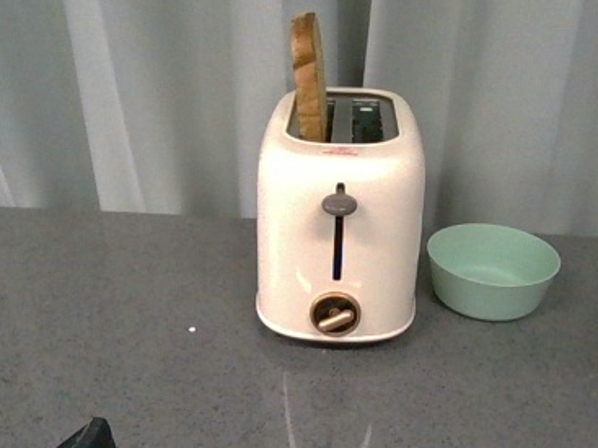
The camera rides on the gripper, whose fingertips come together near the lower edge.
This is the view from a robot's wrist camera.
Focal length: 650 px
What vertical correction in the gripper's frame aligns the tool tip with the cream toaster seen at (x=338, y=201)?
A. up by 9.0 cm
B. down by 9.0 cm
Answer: B
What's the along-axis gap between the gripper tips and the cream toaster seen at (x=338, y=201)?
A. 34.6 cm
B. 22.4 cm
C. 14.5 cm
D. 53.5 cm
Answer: A
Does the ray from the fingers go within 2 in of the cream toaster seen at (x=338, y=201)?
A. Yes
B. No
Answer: B
